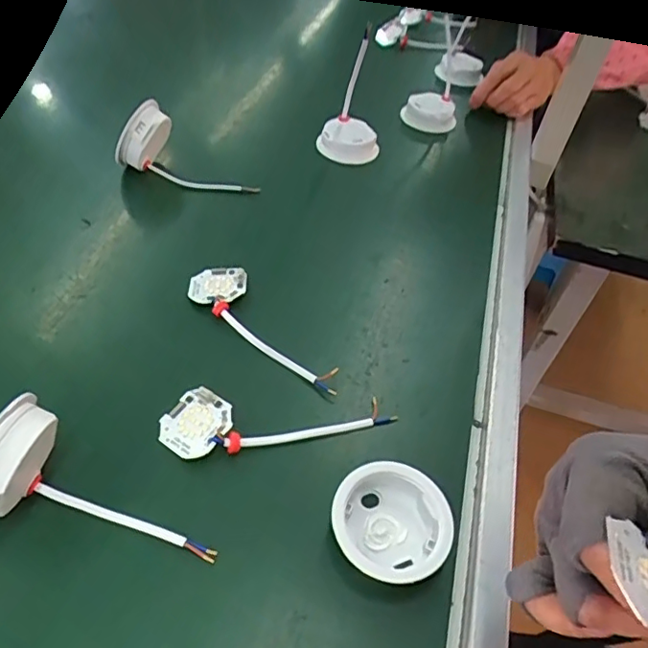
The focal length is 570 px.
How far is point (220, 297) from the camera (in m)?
0.456
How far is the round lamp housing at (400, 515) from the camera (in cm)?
35.3
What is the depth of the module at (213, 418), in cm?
40.2
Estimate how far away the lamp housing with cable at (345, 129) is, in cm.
63.0
